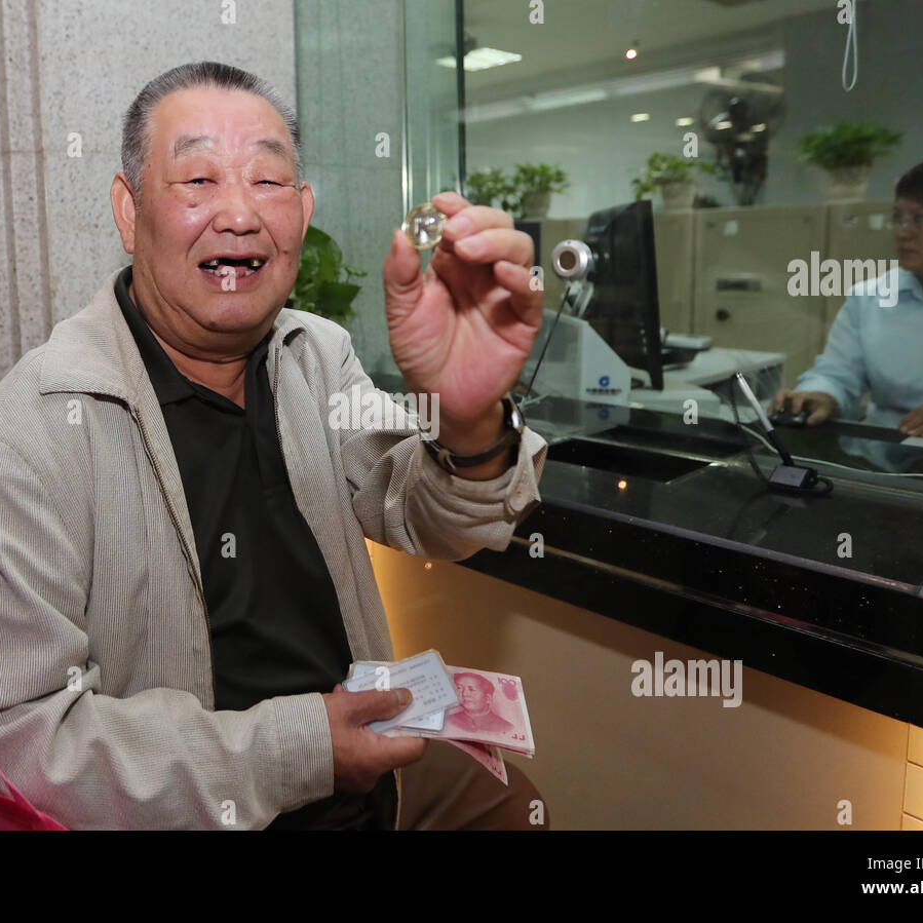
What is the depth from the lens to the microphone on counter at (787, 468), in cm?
191.4
